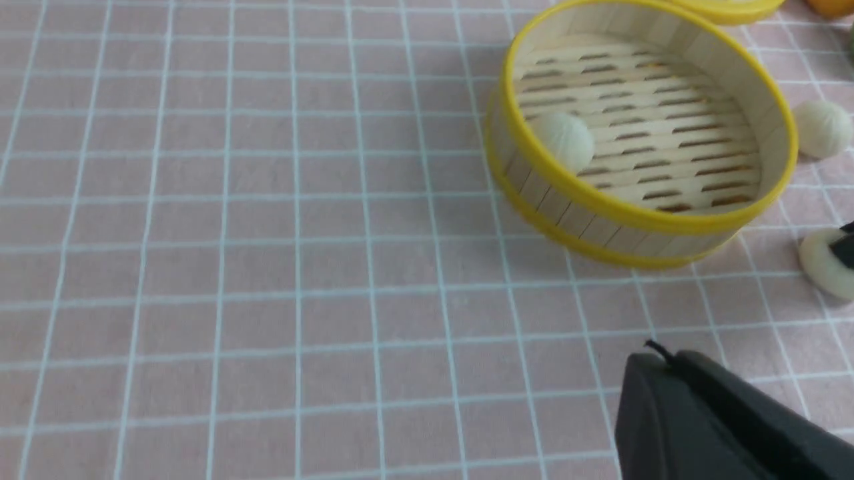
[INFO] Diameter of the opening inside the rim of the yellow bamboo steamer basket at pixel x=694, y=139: 0.203 m
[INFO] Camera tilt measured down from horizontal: 60°
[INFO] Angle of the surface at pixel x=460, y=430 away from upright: 90°
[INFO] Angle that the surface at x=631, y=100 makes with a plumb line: 89°
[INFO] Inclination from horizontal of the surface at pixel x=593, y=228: 87°
